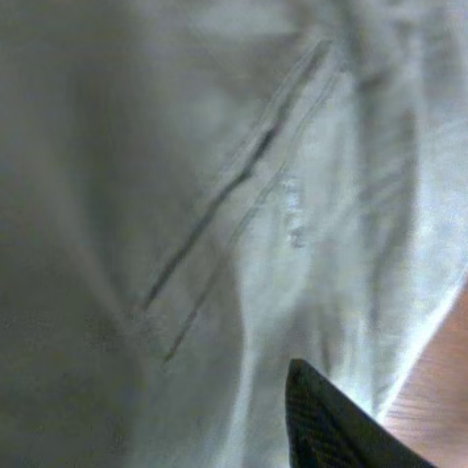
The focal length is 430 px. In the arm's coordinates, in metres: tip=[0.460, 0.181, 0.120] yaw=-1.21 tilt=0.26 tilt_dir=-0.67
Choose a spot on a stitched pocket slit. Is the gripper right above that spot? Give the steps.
Stitched pocket slit: at (228, 191)
Spot straight below the gripper: (133, 222)
Error right in the image ≈ 0.044 m
Error up in the image ≈ 0.017 m
Image right, in the arm's axes = (cos(yaw), sin(yaw)) = (cos(-1.21), sin(-1.21)) = (0.353, -0.936)
Image up, in the arm's axes = (-sin(yaw), cos(yaw)) = (0.936, 0.353)
Move = error right × image right + error up × image up = 0.044 × (0.353, -0.936) + 0.017 × (0.936, 0.353) = (0.031, -0.035) m
New position = tip + move = (0.460, 0.181) + (0.031, -0.035) = (0.491, 0.146) m
Length of the move = √(0.031² + (-0.035)²) = 0.047 m
Lined up (within 0.02 m)? 0.047 ≥ 0.02, so no
